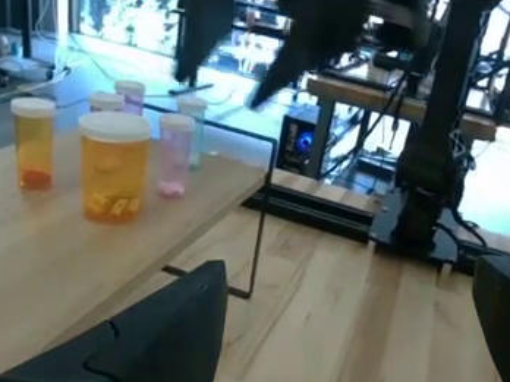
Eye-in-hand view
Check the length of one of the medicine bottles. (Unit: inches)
3 inches.
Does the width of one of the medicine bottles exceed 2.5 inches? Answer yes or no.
No.
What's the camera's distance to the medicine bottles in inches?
12 inches.
